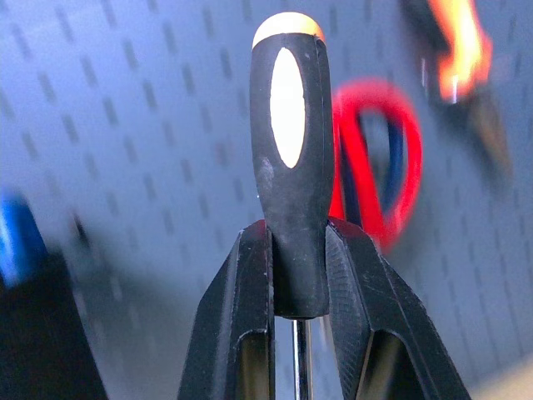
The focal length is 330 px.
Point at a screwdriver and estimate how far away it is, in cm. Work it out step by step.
Pixel: (289, 75)
Edge pixels: (262, 207), (329, 204)
Apparent size = √((329 − 262)² + (207 − 204)²) = 67 px
True size ≈ 1.9 cm
Depth = focal length × true size / apparent size = 330 × 1.9 / 67 = 9.4 cm
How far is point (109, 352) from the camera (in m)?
0.231
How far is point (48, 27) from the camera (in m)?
0.187
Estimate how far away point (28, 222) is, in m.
0.168
